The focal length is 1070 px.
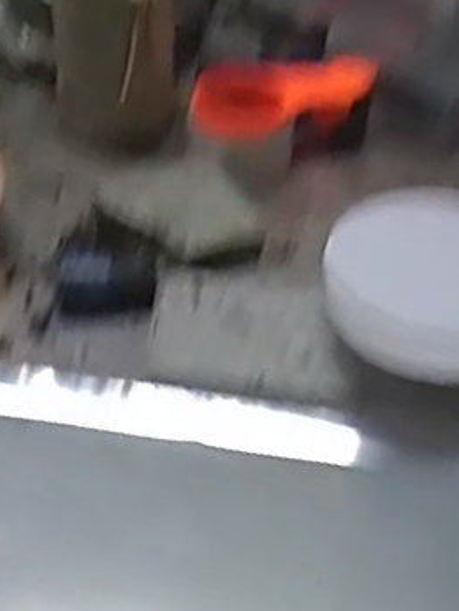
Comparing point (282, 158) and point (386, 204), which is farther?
point (282, 158)

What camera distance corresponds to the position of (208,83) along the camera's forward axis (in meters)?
0.91

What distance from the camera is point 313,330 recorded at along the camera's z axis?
0.75 m

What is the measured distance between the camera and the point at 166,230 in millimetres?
830

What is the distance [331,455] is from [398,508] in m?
0.06

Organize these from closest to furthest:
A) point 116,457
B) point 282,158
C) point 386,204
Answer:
point 116,457 < point 386,204 < point 282,158

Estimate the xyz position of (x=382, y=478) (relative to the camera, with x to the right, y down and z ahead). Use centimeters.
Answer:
(9.8, 11.1, 68.8)

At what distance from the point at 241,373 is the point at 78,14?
0.34m

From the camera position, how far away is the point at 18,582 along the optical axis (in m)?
0.61

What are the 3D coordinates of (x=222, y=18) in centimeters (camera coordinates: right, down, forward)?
(-0.9, -28.9, 113.9)

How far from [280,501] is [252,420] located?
0.202ft

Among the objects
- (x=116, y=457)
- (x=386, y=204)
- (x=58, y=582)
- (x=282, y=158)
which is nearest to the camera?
(x=58, y=582)

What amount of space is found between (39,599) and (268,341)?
0.24 m

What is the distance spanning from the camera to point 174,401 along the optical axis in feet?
2.37

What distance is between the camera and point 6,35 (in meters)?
1.03

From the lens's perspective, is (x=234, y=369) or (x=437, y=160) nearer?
(x=234, y=369)

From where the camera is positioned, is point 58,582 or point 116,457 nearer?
point 58,582

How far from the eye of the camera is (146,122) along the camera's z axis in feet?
3.08

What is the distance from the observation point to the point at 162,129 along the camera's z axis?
3.145 ft

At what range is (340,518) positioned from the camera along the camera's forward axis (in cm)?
67.1

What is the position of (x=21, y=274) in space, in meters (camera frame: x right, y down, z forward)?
(-0.159, -0.024, 0.826)

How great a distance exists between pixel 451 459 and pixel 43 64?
55.1 centimetres

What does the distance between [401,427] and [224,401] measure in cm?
11.8
